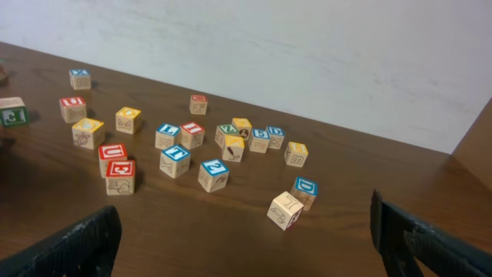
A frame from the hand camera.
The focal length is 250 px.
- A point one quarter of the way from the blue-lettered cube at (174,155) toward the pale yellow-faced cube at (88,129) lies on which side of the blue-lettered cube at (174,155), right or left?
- left
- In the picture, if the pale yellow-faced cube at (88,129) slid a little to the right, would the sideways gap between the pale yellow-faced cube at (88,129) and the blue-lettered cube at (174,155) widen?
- no
